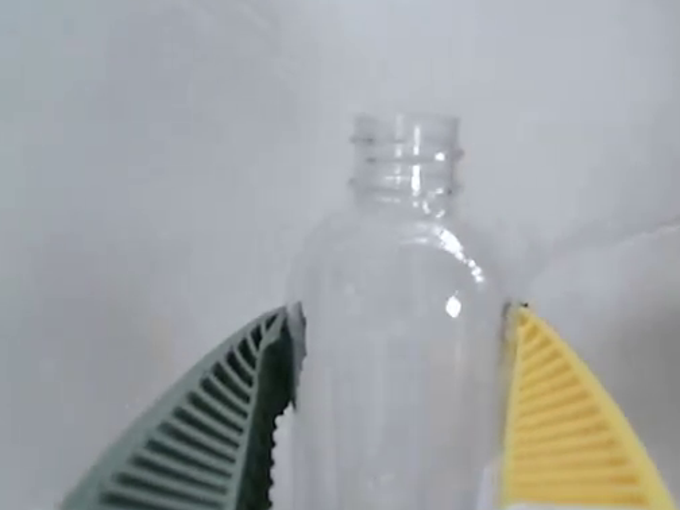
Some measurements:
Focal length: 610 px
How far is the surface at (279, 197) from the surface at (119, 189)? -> 74 mm
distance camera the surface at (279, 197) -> 274 mm
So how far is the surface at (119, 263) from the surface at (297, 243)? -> 81 mm
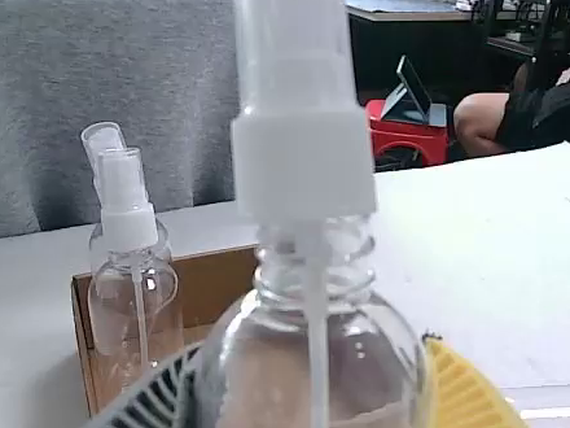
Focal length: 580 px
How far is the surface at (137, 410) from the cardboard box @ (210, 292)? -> 289 mm
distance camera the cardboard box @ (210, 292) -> 383 mm
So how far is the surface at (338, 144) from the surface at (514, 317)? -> 367 mm
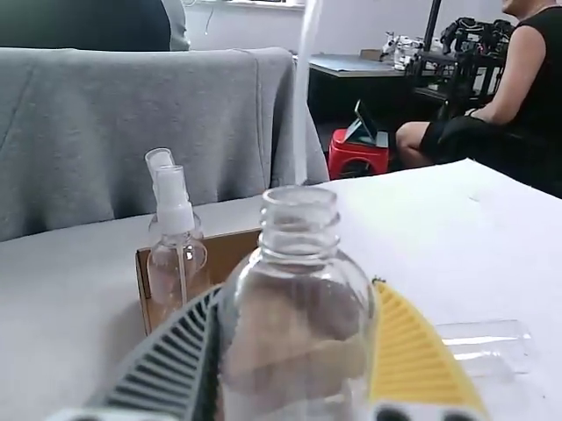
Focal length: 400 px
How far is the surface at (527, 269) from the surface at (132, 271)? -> 417 mm
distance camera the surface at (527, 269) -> 423 mm
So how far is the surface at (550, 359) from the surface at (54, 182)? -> 509 mm
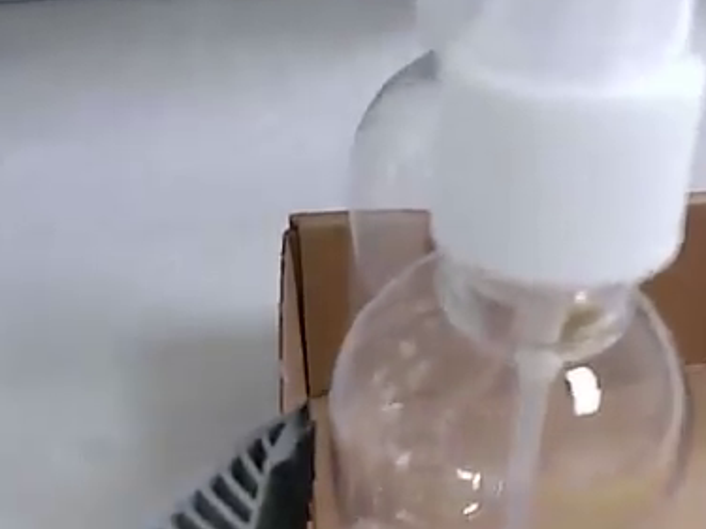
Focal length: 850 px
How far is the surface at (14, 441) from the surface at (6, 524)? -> 26 mm
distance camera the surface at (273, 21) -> 400 mm
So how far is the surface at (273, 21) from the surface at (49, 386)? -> 227 mm
